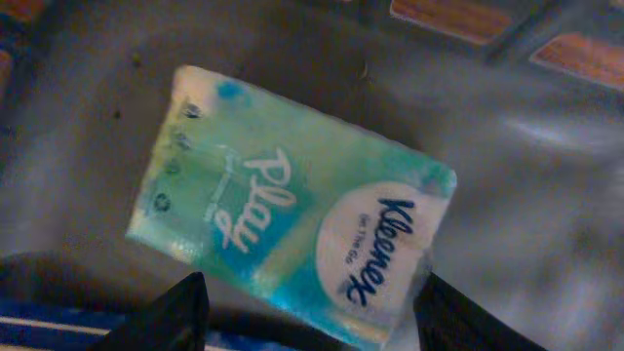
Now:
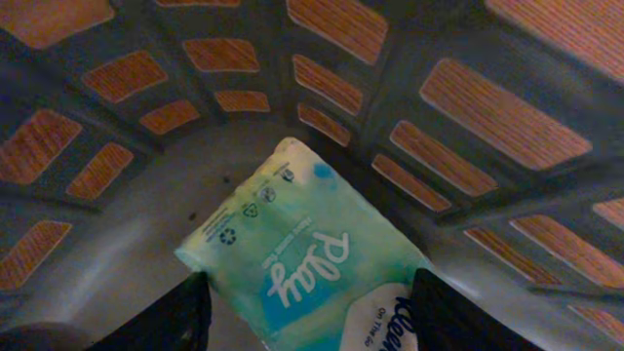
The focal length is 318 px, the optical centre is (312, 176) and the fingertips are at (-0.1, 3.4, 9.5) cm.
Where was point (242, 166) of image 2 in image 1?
[149, 45]
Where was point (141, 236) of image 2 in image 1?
[66, 150]
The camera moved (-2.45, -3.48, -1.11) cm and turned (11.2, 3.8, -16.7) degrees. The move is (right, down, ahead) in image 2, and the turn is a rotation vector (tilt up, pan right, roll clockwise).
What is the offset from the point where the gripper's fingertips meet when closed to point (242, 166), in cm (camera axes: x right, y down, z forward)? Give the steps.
Match in image 1: (149, 45)
Lens distortion: small
Without the rotation = (149, 45) rotated by (-11.2, -3.8, 16.7) degrees = (169, 68)
Disparity in y = 68 − 166 = -98 px
Pixels from centre = 68 − 176 = -108 px
Depth = (focal length × move down − pixels from centre × move ahead) / disparity = (318 × (-3.48) − (-108) × (-1.11)) / (-98) = (-1106.64 − 119.88) / (-98) = -1226.52 / (-98) = 12.5 cm
Right of the camera = (x − centre x) × depth / focal length = (242 − 312) × 12.5 / 318 = -2.8 cm
Down from the camera = (y − centre y) × depth / focal length = (166 − 176) × 12.5 / 318 = -0.4 cm
From the fingertips = (right, down, depth) − fingertips = (-2.8, -0.4, 12.5) − (-0.1, 3.4, 9.5) = (-2.7, -3.8, 3.0) cm
Between the fingers? no
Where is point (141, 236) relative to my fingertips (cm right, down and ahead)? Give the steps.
Match in image 1: (66, 150)
Lens distortion: small
Without the rotation = (66, 150) rotated by (-11.2, -3.8, 16.7) degrees = (46, 136)
Disparity in y = 136 − 236 = -100 px
Pixels from centre = 136 − 176 = -40 px
Depth = (focal length × move down − pixels from centre × move ahead) / disparity = (318 × (-3.48) − (-40) × (-1.11)) / (-100) = (-1106.64 − 44.4) / (-100) = -1151.04 / (-100) = 11.5 cm
Right of the camera = (x − centre x) × depth / focal length = (141 − 312) × 11.5 / 318 = -6.2 cm
Down from the camera = (y − centre y) × depth / focal length = (236 − 176) × 11.5 / 318 = 2.2 cm
From the fingertips = (right, down, depth) − fingertips = (-6.2, 2.2, 11.5) − (-0.1, 3.4, 9.5) = (-6.1, -1.2, 2.0) cm
Between the fingers? no
